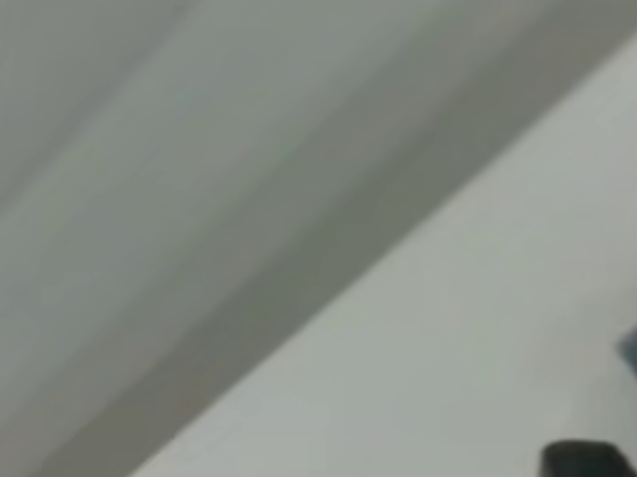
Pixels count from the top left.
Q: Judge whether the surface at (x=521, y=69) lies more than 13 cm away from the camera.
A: yes
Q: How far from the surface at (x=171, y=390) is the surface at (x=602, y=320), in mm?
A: about 105 mm
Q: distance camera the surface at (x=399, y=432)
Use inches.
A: about 10.0 in
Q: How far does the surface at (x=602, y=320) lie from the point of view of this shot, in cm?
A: about 24.0 cm
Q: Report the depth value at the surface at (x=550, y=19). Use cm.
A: about 27.4 cm
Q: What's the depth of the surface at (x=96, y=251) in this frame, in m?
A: about 0.313 m
